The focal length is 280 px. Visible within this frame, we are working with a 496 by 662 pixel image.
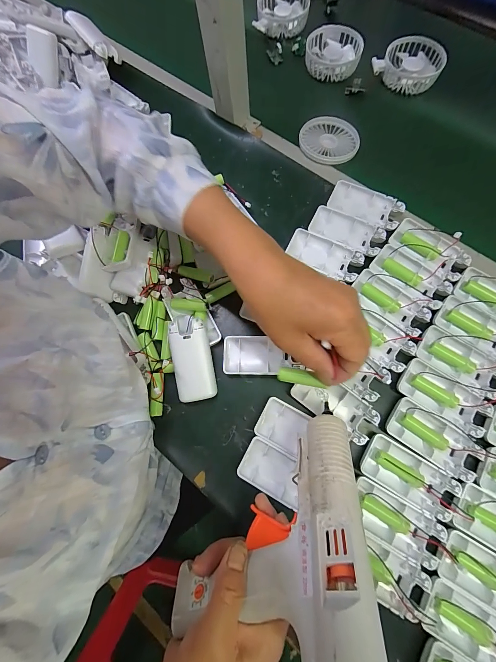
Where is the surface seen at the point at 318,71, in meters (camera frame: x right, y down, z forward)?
(0.121, -0.443, 0.457)

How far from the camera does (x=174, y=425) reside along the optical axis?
335mm

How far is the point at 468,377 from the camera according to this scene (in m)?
0.315

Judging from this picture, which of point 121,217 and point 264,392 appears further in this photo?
point 121,217

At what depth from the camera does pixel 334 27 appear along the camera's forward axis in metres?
0.442

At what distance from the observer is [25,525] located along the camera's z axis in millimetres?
194

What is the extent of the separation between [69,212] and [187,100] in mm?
340

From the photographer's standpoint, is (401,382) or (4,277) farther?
(401,382)

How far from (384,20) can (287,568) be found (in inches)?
32.52

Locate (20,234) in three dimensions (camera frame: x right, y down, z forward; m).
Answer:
(-0.177, -0.076, 0.220)

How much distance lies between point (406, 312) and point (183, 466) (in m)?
0.321

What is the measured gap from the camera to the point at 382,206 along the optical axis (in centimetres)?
37.0

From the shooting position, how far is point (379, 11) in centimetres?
49.0

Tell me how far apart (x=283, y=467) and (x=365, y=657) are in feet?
0.531

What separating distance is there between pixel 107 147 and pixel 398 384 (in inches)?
14.55

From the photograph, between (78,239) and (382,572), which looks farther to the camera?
(78,239)

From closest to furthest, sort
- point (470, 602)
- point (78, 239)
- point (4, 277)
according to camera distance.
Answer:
point (4, 277) < point (470, 602) < point (78, 239)

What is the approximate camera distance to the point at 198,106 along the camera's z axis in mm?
430

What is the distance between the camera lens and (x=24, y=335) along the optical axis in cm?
21.6

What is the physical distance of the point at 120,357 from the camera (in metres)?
0.274

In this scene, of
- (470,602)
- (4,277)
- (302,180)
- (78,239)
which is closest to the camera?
(4,277)

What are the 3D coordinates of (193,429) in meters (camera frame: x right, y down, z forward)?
(-0.062, 0.115, 0.334)

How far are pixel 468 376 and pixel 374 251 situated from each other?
182 millimetres
